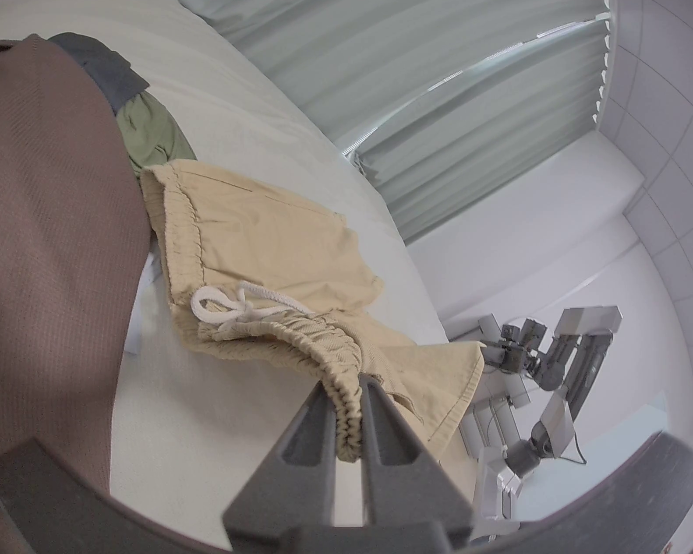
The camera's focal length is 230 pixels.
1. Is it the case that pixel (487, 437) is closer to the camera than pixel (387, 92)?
no
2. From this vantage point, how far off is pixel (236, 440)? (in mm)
It's roughly 151 mm from the lens.
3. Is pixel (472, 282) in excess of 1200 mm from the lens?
yes
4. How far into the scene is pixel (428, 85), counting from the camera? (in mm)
967 mm from the camera.
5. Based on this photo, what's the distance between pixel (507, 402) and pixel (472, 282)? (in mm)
Around 1298 mm.
